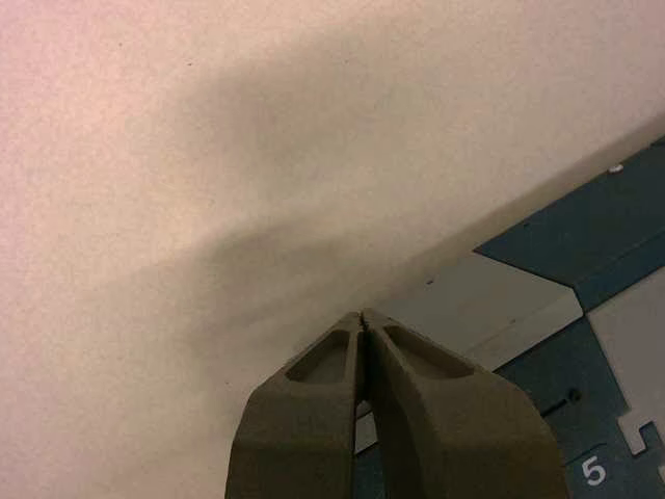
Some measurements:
Query: For the spot at (506, 201) and the spot at (109, 76), whose distance to the camera is larger?
Result: spot at (506, 201)
Query: what's the real distance the spot at (188, 167) to the spot at (506, 201)
Give it in metres. Round it.
Result: 0.15
Query: Can you tell if the spot at (345, 413) is closer to the camera than the spot at (415, 66)?
Result: Yes
